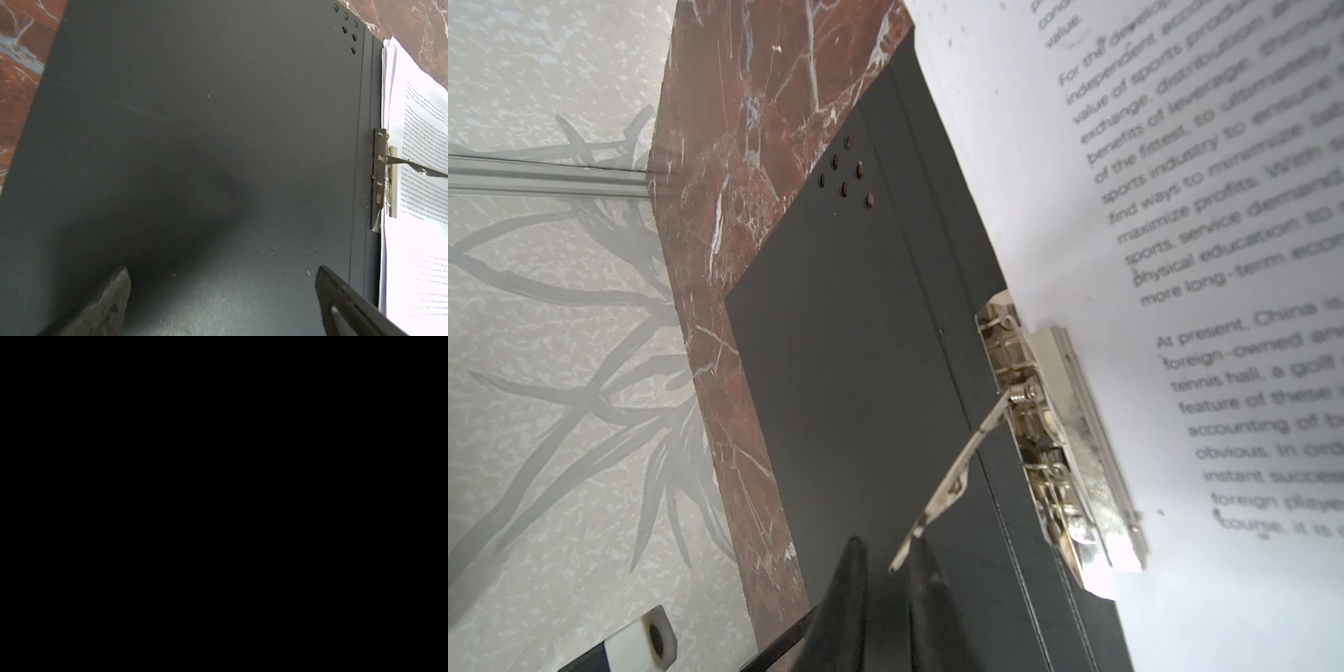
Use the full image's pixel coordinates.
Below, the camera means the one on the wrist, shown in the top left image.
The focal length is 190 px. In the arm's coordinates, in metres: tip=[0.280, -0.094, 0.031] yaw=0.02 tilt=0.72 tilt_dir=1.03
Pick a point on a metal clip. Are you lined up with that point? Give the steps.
Metal clip: at (379, 176)
Where the gripper would land if lowered straight down: (204, 264)
Gap right in the picture ~ 0.184 m
Gap up in the picture ~ 0.054 m
Picture right, in the arm's axes = (cos(yaw), sin(yaw)) = (cos(0.02), sin(0.02)) = (1.000, 0.020)
Picture up, in the arm's axes = (-sin(yaw), cos(yaw)) = (-0.020, 1.000)
Move = gap right * picture right + gap up * picture up = 0.184 * (1.000, 0.020) + 0.054 * (-0.020, 1.000) = (0.183, 0.058) m
New position = tip + move = (0.280, -0.094) + (0.183, 0.058) = (0.463, -0.036) m
Distance to move = sqrt(0.183**2 + 0.058**2) = 0.192 m
Lined up (within 0.02 m)? 0.192 >= 0.02, so no
